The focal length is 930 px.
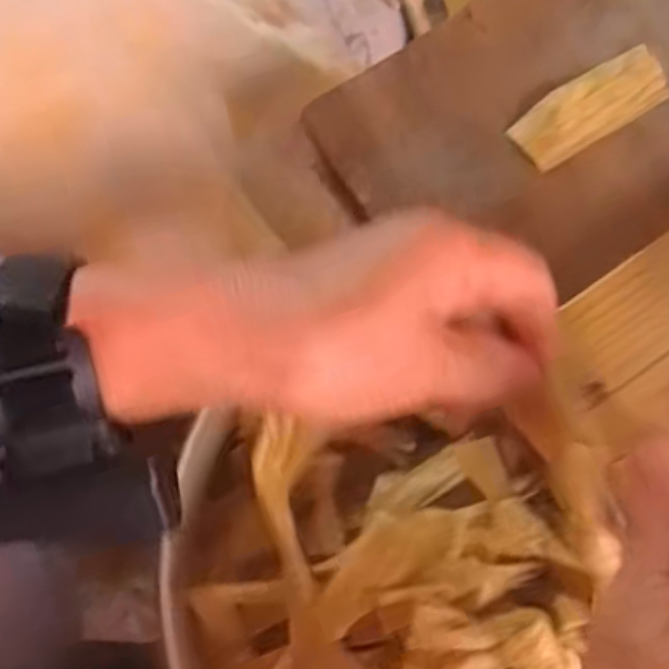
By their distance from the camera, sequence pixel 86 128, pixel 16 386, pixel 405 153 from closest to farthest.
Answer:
pixel 16 386 < pixel 86 128 < pixel 405 153

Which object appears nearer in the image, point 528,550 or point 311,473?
point 528,550

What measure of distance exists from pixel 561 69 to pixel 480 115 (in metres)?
0.046

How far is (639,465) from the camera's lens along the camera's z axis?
0.255m

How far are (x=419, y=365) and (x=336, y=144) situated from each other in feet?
0.546

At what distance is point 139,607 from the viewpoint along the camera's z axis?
0.562 metres

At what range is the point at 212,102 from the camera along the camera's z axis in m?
0.445

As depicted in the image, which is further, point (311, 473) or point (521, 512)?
point (311, 473)

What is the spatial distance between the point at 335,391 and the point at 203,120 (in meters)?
0.201

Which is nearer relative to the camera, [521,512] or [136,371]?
[136,371]

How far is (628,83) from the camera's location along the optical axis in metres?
0.427

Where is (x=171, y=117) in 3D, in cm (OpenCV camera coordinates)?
(-7.0, -9.4, 40.8)

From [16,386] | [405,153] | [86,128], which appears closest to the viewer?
[16,386]

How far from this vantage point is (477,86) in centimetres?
43.3

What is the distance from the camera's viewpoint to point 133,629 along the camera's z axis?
1.855 feet

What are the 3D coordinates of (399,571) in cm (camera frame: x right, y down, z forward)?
(2.6, 9.6, 37.4)

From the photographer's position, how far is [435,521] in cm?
38.6

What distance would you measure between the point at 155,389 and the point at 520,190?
0.208 m

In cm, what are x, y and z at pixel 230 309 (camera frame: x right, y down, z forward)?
(-3.0, -0.7, 27.4)

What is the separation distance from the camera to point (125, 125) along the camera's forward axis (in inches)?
15.04

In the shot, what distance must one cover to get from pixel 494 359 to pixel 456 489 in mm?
119

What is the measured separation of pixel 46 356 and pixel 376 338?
0.097m

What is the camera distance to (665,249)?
386 mm
